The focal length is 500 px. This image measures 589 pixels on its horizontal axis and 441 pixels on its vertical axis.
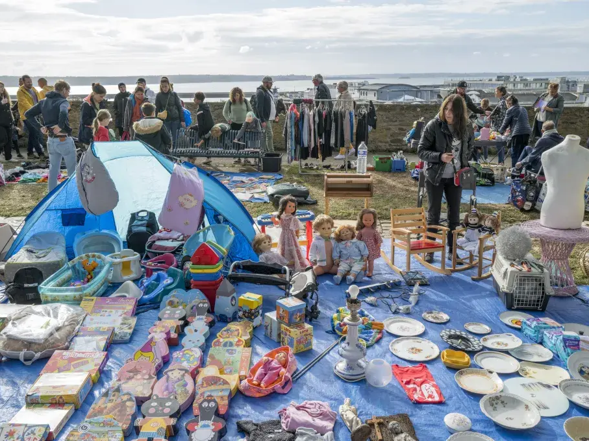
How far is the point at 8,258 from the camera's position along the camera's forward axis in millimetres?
5667

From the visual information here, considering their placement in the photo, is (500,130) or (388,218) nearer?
(388,218)

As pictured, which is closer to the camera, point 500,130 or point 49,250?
point 49,250

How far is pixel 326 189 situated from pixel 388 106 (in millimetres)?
8203

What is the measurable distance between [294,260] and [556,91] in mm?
7948

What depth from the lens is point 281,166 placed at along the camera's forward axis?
1164 centimetres

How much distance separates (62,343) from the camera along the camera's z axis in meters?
4.12

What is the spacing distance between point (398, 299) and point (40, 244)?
12.8ft

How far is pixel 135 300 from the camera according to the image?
15.6 ft

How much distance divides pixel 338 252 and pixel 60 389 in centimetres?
308

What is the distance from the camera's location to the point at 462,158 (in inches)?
227

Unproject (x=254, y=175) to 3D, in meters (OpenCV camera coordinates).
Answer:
(-0.85, -0.97, 10.72)

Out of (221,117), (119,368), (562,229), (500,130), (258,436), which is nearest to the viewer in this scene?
(258,436)

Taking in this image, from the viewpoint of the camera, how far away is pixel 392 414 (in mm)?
3406

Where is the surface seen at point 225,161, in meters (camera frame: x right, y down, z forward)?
(-1.72, -1.48, 12.45)

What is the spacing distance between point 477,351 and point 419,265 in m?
1.94

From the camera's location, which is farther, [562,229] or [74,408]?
[562,229]

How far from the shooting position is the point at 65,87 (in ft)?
26.9

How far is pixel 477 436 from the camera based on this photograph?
3.11 metres

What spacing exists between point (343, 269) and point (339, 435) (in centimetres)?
245

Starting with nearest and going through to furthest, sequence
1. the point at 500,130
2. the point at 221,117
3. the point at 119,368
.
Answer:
the point at 119,368 < the point at 500,130 < the point at 221,117

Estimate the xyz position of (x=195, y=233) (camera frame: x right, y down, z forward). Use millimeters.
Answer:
(-1060, 135, 5354)

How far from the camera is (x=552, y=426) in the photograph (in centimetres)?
327
